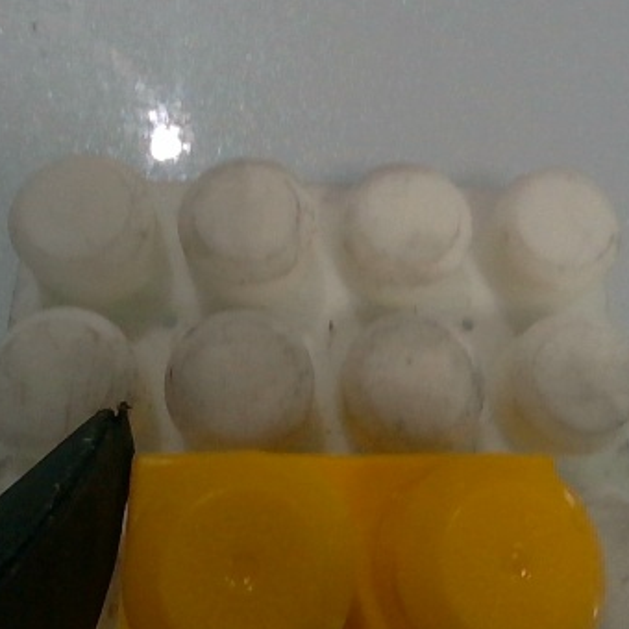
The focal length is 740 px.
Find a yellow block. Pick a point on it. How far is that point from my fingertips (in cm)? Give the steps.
Where the fingertips would meet: at (410, 397), depth ≈ 10.2 cm
Yellow block: at (365, 565), depth ≈ 8.9 cm
Ahead = object depth - fingertip depth = 8.9 - 10.2 = -1.3 cm
Right of the fingertips ≈ -0.7 cm
Down from the fingertips ≈ 1.8 cm
Distance = sqrt(ahead^2 + right^2 + down^2) = sqrt((-1.3)^2 + (-0.7)^2 + 1.8^2) = 2.3 cm
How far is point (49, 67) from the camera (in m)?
0.175
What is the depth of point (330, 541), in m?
0.082
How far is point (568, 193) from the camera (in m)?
0.139
